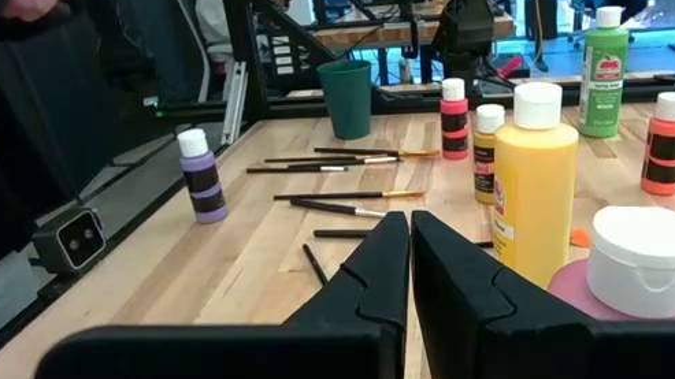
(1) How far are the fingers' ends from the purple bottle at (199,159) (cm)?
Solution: About 39.7 centimetres
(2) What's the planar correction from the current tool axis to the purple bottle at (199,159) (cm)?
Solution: Left 19.2 centimetres / down 10.4 centimetres
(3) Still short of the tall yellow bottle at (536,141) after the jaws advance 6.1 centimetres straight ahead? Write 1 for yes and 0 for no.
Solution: 1
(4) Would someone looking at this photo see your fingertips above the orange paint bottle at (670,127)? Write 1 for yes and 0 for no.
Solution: 0
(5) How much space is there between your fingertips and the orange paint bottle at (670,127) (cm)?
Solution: About 41.8 centimetres
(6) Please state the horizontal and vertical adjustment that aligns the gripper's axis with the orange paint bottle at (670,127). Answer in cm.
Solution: Right 27.1 centimetres / down 6.4 centimetres
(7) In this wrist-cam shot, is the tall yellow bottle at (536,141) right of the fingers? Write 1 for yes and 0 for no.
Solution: 1
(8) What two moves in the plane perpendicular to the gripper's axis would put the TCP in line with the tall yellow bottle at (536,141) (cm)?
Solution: Right 8.3 centimetres / down 2.5 centimetres
